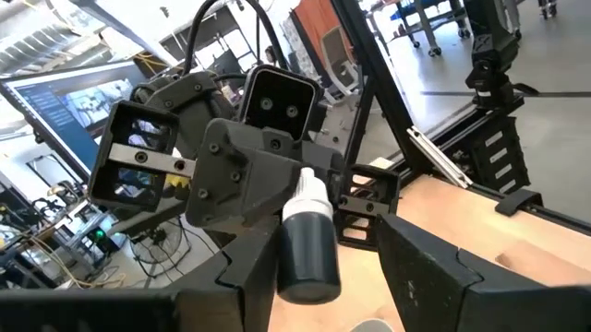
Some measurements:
In a coordinate system for this image where y increases upward, would the white cap near [308, 201] get a lower y value than the small bottle near [308, 278]? No.
Reading the photo row by row from the bottom, which of the white cap near [308, 201] or the small bottle near [308, 278] would you reach first? The small bottle.
